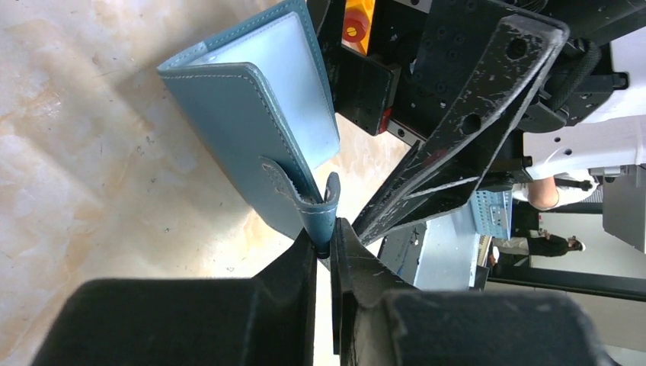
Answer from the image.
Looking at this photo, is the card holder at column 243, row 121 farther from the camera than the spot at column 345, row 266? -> Yep
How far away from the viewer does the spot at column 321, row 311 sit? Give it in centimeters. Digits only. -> 28.4
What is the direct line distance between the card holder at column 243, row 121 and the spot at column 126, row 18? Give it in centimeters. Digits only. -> 7.8
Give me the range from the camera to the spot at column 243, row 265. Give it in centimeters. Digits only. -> 20.9
